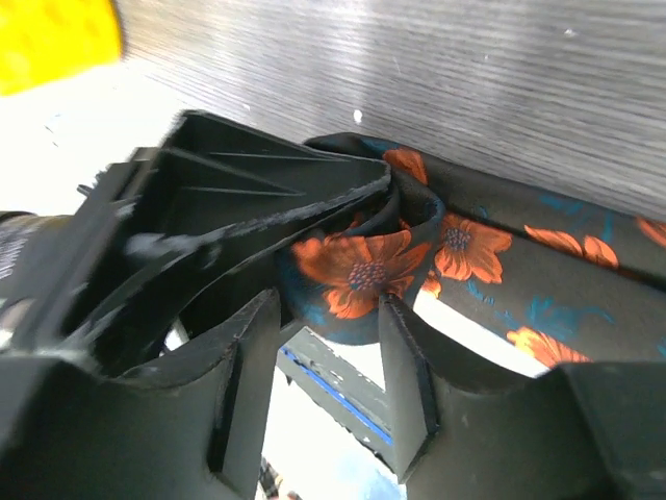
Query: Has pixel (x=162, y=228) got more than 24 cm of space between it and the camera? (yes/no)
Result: no
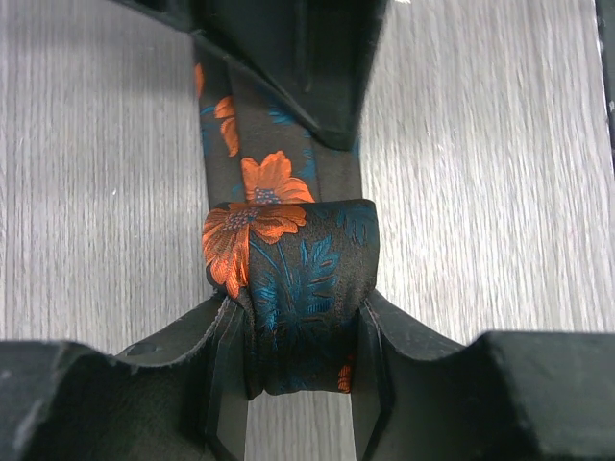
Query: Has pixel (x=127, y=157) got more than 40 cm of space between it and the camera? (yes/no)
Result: no
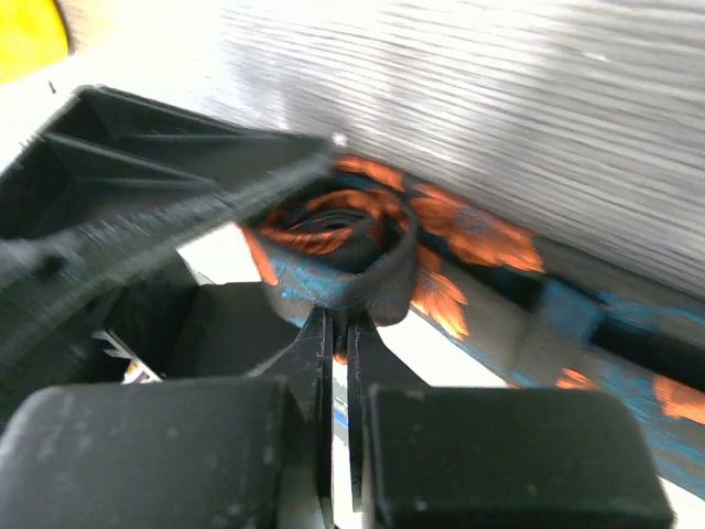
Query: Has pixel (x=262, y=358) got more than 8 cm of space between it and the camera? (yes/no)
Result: yes
